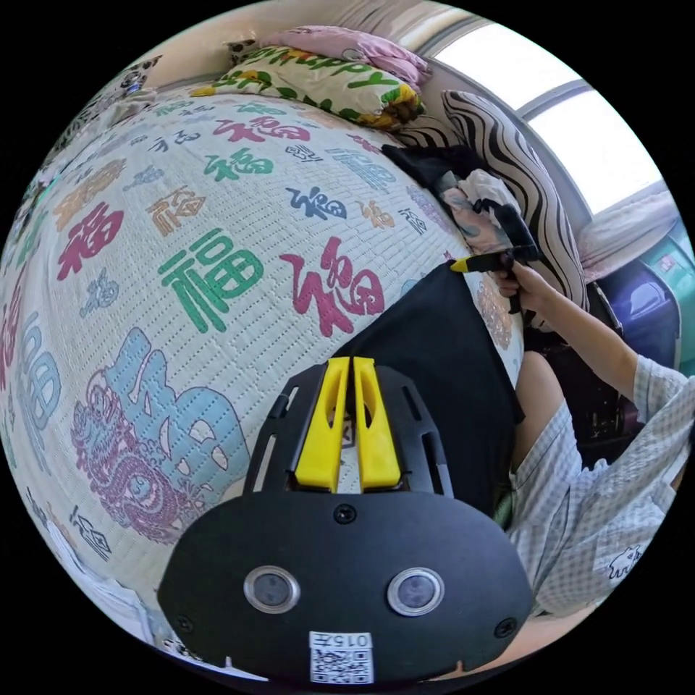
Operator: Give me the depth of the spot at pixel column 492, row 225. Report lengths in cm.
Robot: 42.5 cm, roughly.
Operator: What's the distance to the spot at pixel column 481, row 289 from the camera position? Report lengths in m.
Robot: It's about 0.420 m away.
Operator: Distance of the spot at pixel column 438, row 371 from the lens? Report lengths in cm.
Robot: It's 25.5 cm away.
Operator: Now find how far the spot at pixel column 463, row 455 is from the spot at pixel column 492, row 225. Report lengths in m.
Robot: Best guess: 0.597 m.
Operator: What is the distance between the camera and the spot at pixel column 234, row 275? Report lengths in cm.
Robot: Close to 17.9 cm.
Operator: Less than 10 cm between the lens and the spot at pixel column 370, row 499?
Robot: yes
